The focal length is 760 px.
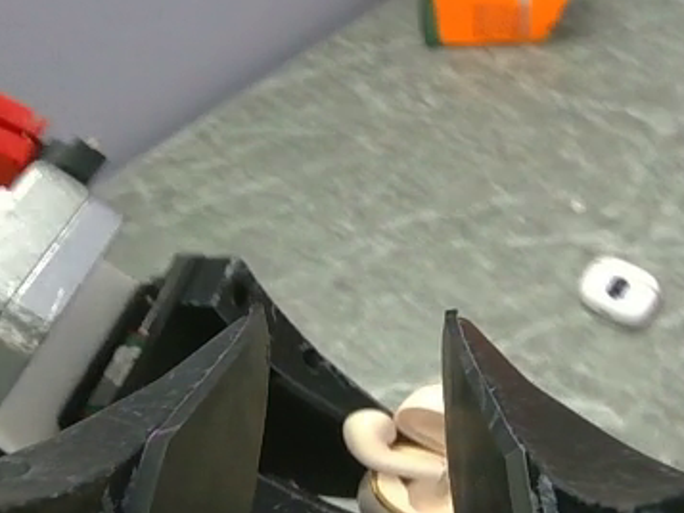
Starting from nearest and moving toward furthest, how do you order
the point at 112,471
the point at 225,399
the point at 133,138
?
the point at 112,471 → the point at 225,399 → the point at 133,138

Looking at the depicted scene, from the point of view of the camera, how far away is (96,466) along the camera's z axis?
79 millimetres

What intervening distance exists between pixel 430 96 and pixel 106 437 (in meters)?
0.654

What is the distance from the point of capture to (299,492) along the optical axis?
0.686 feet

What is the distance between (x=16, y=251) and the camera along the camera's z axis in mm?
153

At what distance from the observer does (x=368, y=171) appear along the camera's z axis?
0.669 m

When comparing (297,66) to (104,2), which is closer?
(104,2)

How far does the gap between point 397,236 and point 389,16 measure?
292 millimetres

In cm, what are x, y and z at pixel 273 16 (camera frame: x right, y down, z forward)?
(-7.0, -24.5, 76.5)

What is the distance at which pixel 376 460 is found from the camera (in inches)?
8.60

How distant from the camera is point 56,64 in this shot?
64.7 cm

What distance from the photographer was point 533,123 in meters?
0.670

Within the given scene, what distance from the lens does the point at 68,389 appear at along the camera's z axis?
0.634 ft

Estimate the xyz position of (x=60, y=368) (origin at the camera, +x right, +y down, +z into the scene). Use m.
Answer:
(-0.070, 0.028, 0.190)

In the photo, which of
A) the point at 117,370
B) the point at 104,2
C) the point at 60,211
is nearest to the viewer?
the point at 60,211

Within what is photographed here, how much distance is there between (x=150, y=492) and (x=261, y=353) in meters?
0.066

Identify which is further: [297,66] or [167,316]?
[297,66]

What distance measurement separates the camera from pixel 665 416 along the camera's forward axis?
19.63 inches

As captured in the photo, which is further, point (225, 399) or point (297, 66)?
point (297, 66)

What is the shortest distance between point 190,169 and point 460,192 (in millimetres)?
252

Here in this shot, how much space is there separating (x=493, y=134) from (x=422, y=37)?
157 millimetres

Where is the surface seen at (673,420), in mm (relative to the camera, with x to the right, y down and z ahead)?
(222, 110, 496)

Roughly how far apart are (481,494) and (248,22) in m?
0.717
